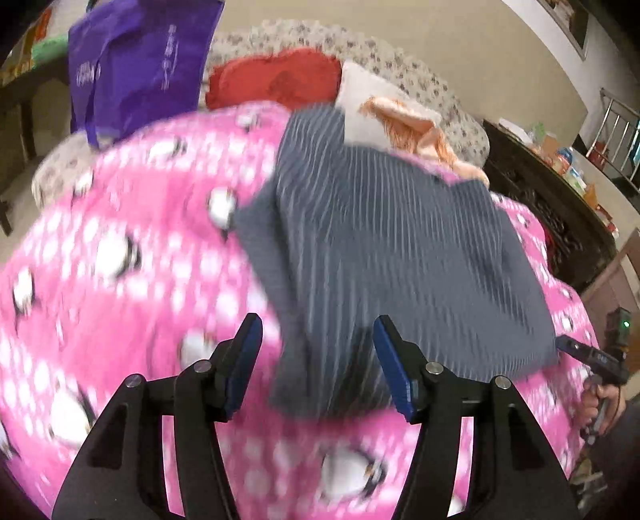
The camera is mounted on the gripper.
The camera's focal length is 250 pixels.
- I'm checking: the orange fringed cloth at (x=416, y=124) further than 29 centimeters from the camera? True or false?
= True
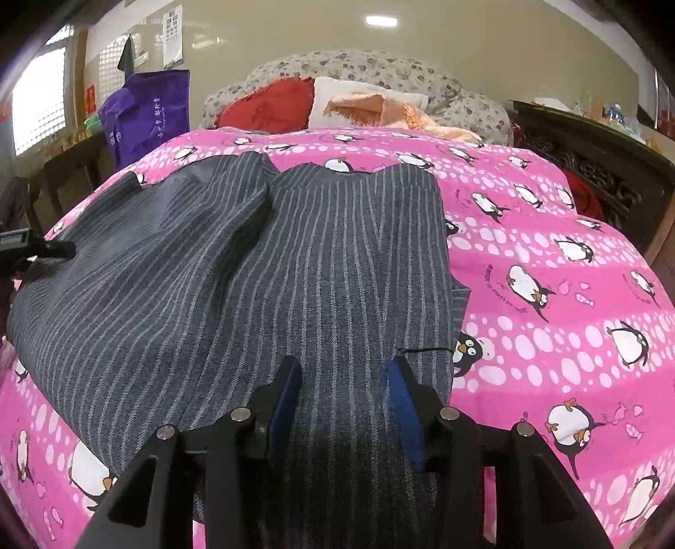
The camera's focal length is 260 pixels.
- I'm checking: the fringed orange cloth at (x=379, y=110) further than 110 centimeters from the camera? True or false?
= False
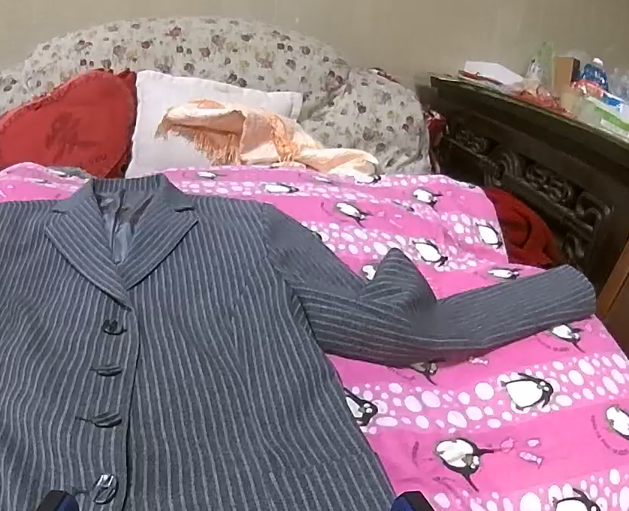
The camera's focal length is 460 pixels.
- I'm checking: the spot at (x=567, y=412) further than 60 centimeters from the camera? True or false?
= False
